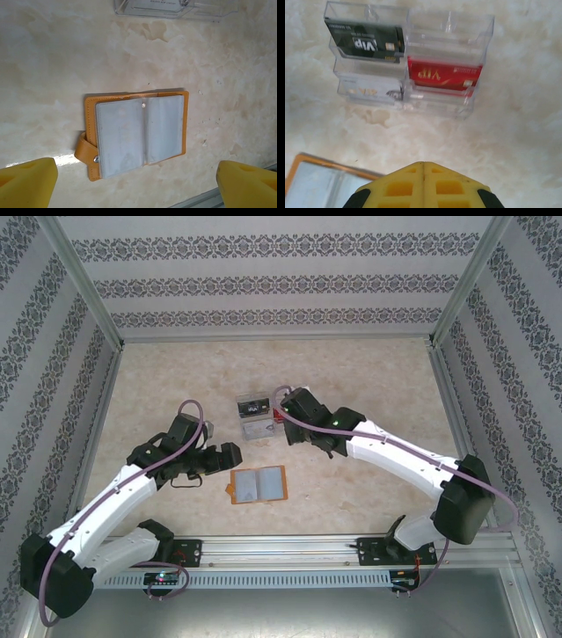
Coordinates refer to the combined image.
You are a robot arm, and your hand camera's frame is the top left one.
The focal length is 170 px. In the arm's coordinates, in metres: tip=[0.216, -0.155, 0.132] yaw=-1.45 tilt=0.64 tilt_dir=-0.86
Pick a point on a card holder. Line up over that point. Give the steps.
Card holder: at (138, 134)
Going straight down, the gripper lands at: (81, 124)
Gap right in the picture ≈ 0.071 m
Gap up in the picture ≈ -0.020 m
Picture right, in the arm's axes = (cos(yaw), sin(yaw)) = (cos(-1.45), sin(-1.45)) = (0.121, -0.993)
Picture up, in the arm's axes = (-sin(yaw), cos(yaw)) = (0.993, 0.121)
Move = gap right × picture right + gap up × picture up = 0.071 × (0.121, -0.993) + (-0.020) × (0.993, 0.121) = (-0.011, -0.073) m
Goal = tip + move = (0.216, -0.155) + (-0.011, -0.073) = (0.205, -0.228) m
Length of the move = √((-0.011)² + (-0.073)²) = 0.074 m
Lined up before moving (within 0.02 m)? 0.074 ≥ 0.02, so no
